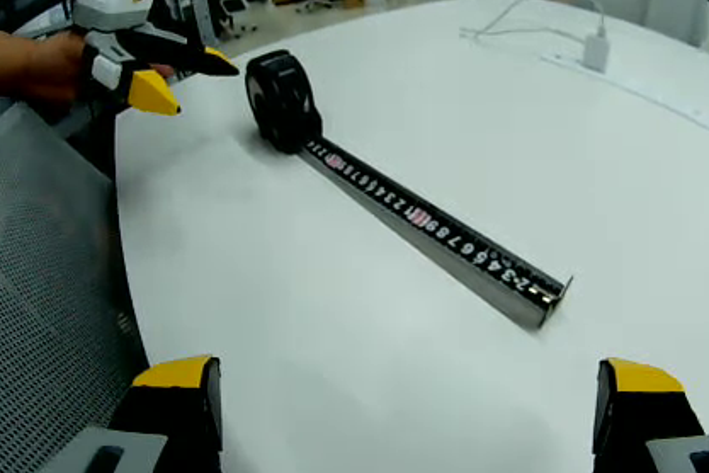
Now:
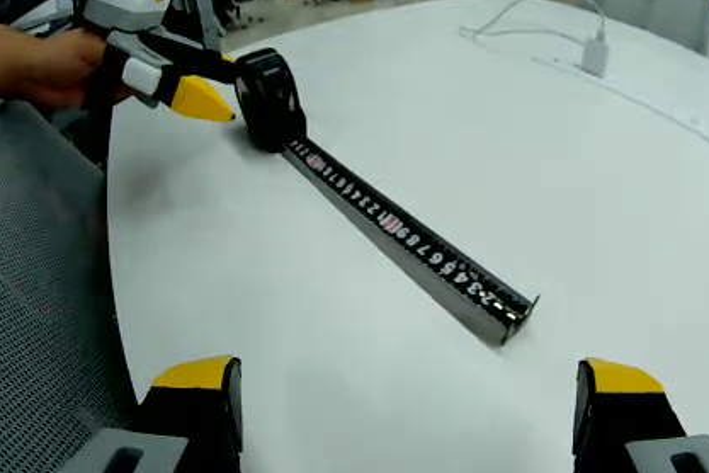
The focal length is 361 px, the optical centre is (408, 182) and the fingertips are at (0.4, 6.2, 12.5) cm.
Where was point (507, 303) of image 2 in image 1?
[542, 287]
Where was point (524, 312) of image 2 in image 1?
[558, 294]
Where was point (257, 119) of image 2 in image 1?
[270, 122]
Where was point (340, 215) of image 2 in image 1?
[365, 211]
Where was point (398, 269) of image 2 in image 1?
[429, 261]
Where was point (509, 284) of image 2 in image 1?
[541, 270]
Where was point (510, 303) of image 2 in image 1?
[545, 287]
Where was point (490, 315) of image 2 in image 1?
[527, 299]
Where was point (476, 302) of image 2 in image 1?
[512, 288]
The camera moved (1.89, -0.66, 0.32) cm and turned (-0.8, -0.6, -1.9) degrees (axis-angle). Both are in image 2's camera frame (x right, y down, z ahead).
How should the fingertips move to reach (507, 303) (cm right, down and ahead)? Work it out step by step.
Match in image 1: (542, 287)
Lens distortion: too large to triangulate
Estimated depth ≈ 17.2 cm
Right of the camera ≈ 5.0 cm
Down from the camera ≈ 6.2 cm
Offset = (right, down, depth) - fingertips = (5.0, 6.2, 17.2) - (0.4, 6.2, 12.5) = (4.6, 0.0, 4.7) cm
If I closed now, would that point be between the fingertips? no
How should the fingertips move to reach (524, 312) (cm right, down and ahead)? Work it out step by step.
Match in image 1: (558, 294)
Lens distortion: too large to triangulate
Estimated depth ≈ 16.6 cm
Right of the camera ≈ 5.8 cm
Down from the camera ≈ 6.5 cm
Offset = (right, down, depth) - fingertips = (5.8, 6.5, 16.6) - (0.4, 6.2, 12.5) = (5.4, 0.3, 4.1) cm
If I closed now, would that point be between the fingertips? no
